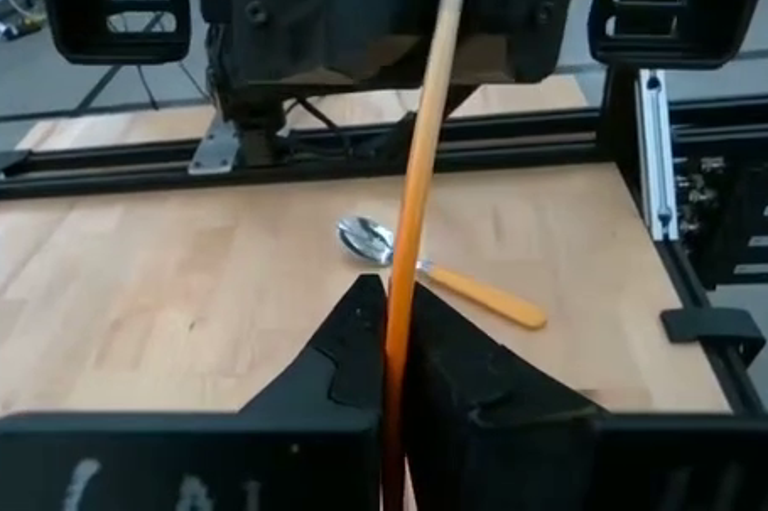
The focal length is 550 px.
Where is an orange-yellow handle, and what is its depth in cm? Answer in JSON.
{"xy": [503, 302], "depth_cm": 42.7}
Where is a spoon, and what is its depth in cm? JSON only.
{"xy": [365, 235], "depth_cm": 49.8}
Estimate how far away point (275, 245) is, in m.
0.53
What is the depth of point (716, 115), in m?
0.53
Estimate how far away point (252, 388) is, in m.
0.41
